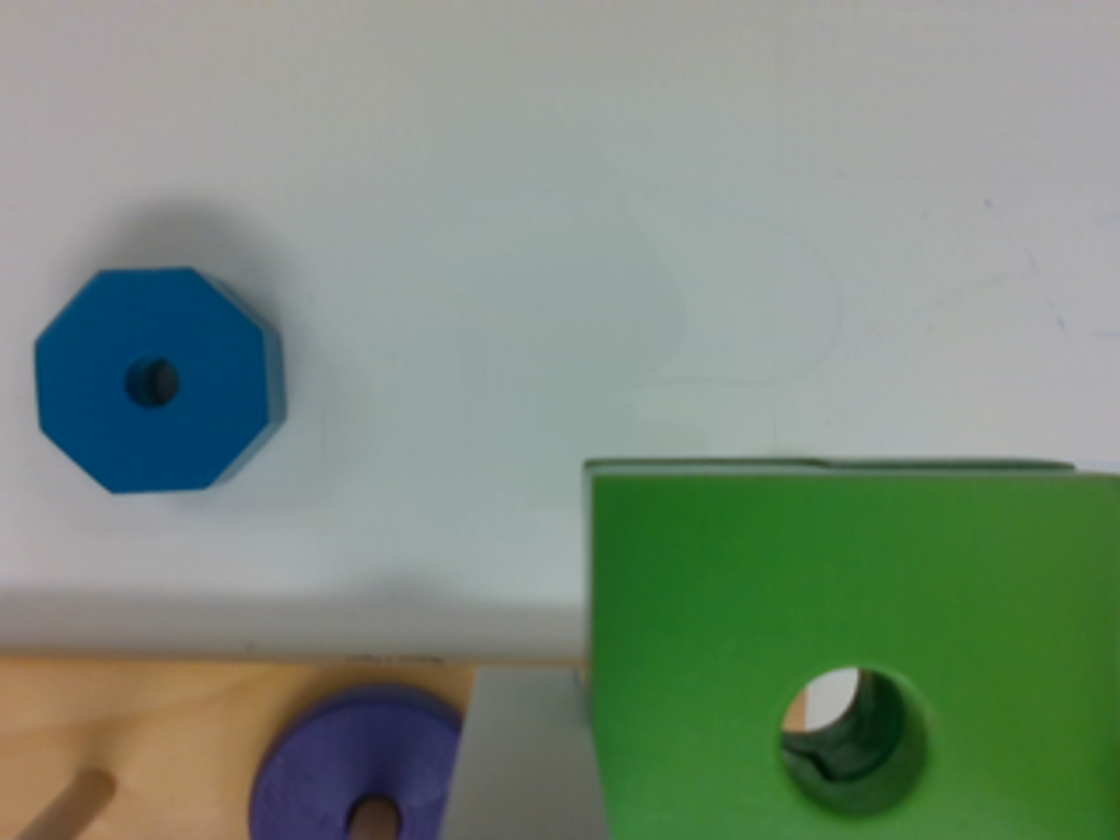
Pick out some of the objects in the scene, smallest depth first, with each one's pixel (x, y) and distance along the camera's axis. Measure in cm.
purple round disc: [397, 743], 33.0 cm
wooden peg board: [183, 743], 34.6 cm
blue octagonal block: [148, 379], 34.9 cm

